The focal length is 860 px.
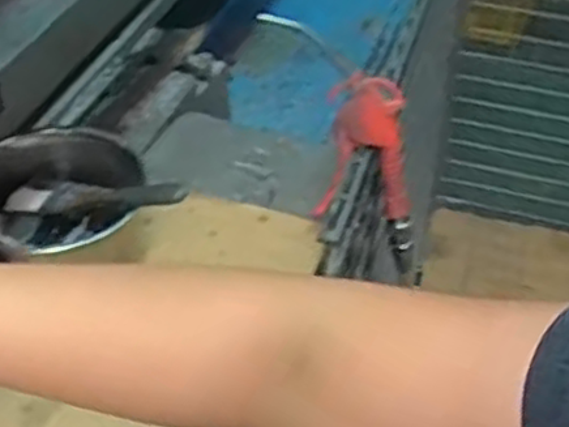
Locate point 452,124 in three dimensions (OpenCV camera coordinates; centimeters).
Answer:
(34.7, -18.3, 179.2)

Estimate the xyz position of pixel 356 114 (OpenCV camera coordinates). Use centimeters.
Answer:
(6.1, -8.3, 72.7)

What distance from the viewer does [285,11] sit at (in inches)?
67.53

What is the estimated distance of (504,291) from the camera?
1880 millimetres

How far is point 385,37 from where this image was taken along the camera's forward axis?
5.572 feet

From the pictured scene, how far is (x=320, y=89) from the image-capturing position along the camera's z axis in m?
1.16

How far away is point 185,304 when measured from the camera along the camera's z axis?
37.6 centimetres

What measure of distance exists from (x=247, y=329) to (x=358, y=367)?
5.1 cm

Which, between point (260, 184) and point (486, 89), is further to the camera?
point (486, 89)

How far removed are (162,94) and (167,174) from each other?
0.15 m

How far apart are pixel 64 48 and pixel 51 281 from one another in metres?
1.35

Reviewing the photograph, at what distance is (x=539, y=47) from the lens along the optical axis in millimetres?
1560

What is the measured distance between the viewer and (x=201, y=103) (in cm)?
96.8

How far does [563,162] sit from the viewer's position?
6.021 ft

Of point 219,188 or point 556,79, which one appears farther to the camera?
point 556,79

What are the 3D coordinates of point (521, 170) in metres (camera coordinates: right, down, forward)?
(0.512, -0.093, 1.868)

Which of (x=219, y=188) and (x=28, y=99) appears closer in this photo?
(x=219, y=188)

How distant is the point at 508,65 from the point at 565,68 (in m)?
0.11

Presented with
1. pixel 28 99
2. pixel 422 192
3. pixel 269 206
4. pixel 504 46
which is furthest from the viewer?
pixel 422 192

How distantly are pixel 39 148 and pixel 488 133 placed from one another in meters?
1.26

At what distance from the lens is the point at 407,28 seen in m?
1.67

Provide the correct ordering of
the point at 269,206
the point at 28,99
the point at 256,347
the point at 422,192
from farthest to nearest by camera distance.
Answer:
the point at 422,192, the point at 28,99, the point at 269,206, the point at 256,347
